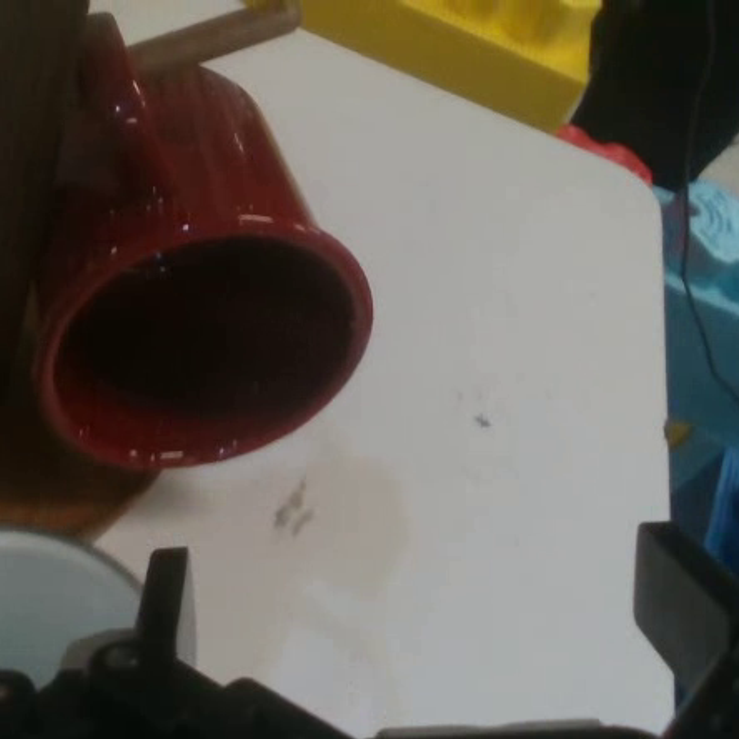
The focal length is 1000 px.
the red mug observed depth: 34.4 centimeters
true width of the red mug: 8.6 centimeters
